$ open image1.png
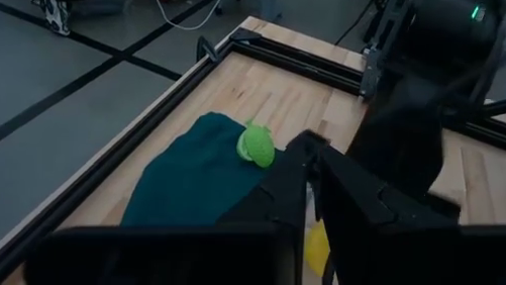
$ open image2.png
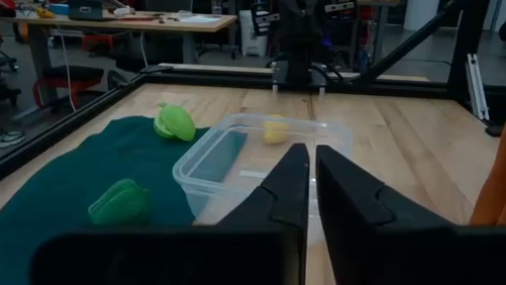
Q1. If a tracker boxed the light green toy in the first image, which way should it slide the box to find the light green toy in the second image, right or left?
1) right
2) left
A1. 2

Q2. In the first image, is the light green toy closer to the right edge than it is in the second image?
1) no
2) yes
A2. 2

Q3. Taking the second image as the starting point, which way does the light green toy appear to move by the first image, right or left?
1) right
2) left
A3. 1

